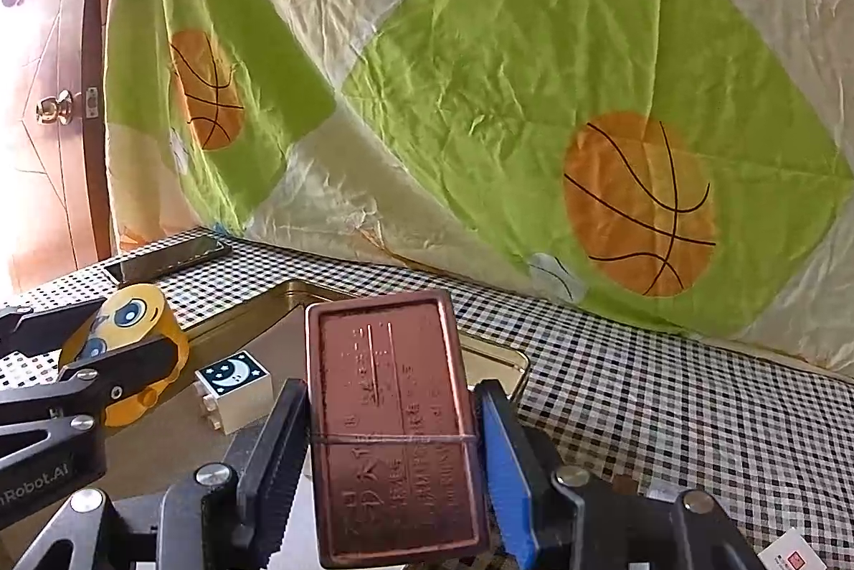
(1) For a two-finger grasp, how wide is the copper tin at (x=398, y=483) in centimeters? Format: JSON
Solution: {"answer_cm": 4.1}
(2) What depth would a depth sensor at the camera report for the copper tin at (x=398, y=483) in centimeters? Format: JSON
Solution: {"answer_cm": 9.7}
